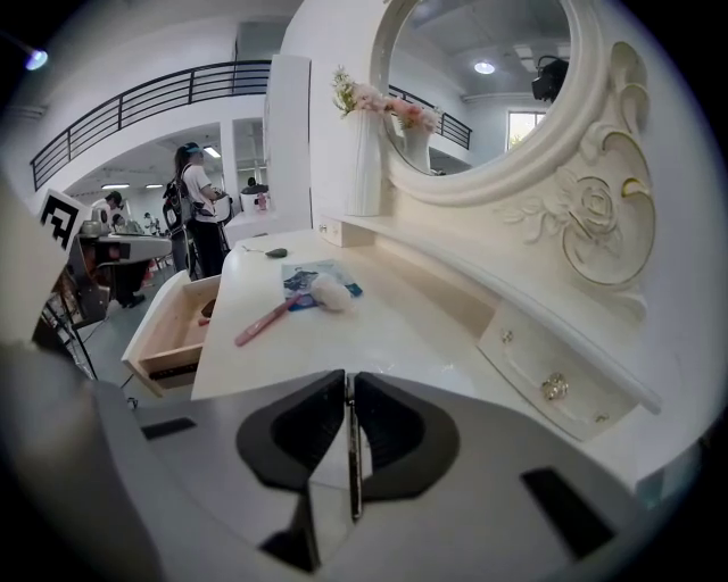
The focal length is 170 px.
Q1. Of the spot at pixel (288, 224) and the spot at pixel (246, 346), is the latter farther from the camera?
A1. No

Q2. the depth at the spot at pixel (255, 143)? No need to be exact.
A2. 2537 mm

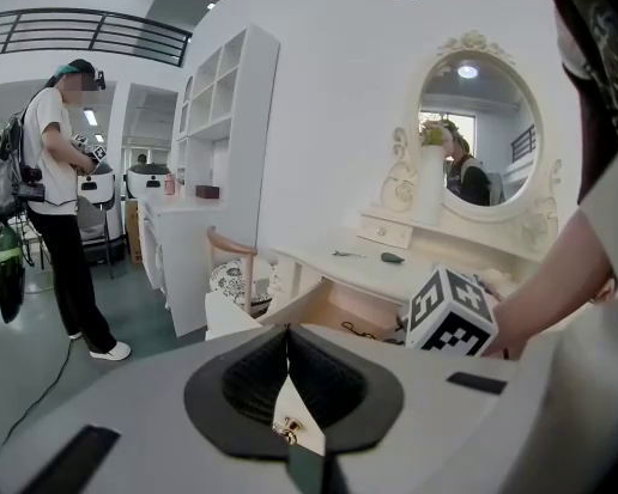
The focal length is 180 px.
Q3. Of the spot at pixel (313, 206) and the spot at pixel (416, 170), is the latter farther from the camera?
A3. No

Q4. the depth at the spot at pixel (235, 134)? No need to be exact.
A4. 800 mm

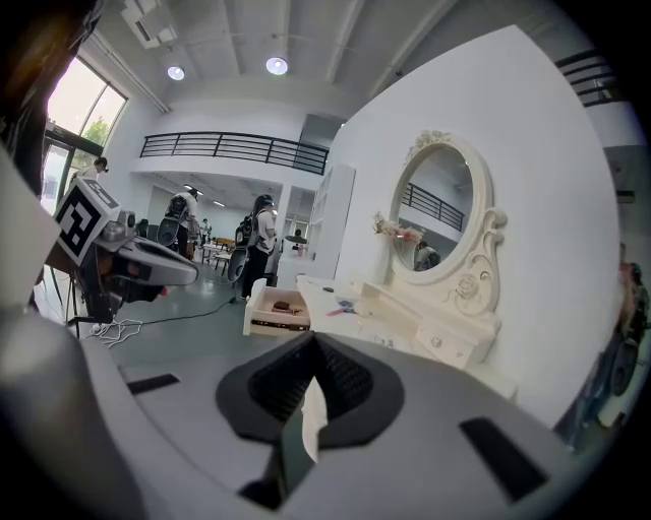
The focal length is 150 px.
Q5. Of the spot at pixel (273, 128) and the spot at pixel (345, 155), is the latter farther from the camera?
A5. No

Q6. the depth at the spot at pixel (301, 208)? No need to be exact.
A6. 4376 mm

